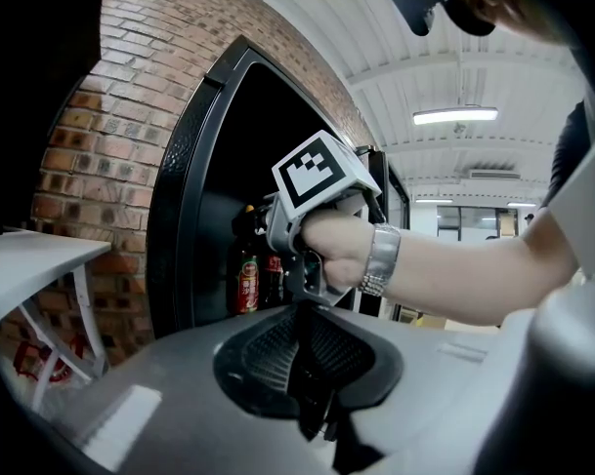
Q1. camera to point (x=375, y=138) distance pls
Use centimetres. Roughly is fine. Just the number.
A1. 190

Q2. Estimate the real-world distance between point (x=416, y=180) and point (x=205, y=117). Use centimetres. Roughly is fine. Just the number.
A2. 482

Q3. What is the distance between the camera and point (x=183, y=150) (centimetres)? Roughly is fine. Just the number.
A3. 8

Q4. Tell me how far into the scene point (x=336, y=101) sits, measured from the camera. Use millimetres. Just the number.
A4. 973

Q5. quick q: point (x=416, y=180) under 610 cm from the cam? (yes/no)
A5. Yes.

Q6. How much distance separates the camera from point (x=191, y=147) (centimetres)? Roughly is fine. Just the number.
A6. 9

